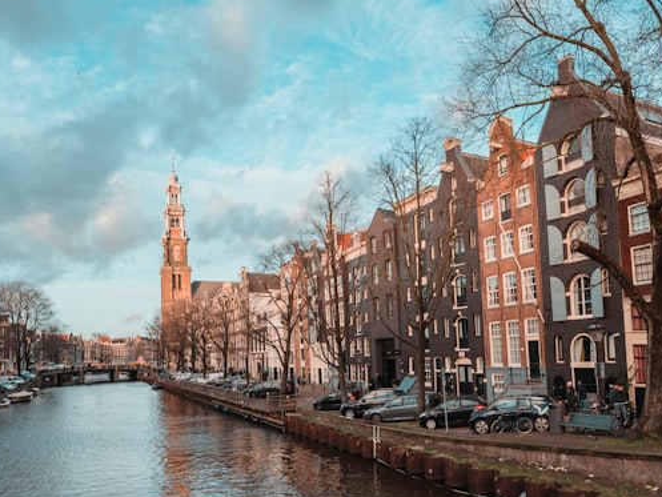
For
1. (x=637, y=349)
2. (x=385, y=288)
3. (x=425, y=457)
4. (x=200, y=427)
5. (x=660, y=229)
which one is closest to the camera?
(x=660, y=229)

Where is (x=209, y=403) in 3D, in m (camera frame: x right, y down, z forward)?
(-12.85, 16.78, 74.11)

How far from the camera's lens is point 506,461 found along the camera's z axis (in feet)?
74.9

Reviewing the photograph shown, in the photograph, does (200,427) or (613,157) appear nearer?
(613,157)

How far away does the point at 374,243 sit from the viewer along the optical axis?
64823 millimetres

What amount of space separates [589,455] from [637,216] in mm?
17868

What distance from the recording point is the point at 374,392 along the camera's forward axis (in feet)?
149

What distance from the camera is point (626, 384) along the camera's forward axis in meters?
32.8

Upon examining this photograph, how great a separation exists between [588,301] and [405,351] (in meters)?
22.5

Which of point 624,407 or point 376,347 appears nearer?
point 624,407

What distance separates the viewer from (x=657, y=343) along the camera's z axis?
753 inches

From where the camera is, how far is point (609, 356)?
35.2 metres

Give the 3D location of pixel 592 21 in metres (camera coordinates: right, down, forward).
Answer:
(7.67, -6.57, 20.03)

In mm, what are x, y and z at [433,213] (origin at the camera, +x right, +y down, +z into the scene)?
(8183, -2637, 53610)

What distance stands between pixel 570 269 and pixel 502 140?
12355 mm

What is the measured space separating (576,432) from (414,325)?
13.6 m

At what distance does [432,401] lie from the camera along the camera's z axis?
37.6 meters

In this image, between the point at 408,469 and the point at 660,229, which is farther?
the point at 408,469

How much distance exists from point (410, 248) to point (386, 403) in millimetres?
9234

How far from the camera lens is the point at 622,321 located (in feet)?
113

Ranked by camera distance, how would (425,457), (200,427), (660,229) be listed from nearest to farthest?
1. (660,229)
2. (425,457)
3. (200,427)

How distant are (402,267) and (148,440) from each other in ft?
85.9

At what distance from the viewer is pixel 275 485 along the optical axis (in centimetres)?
2661
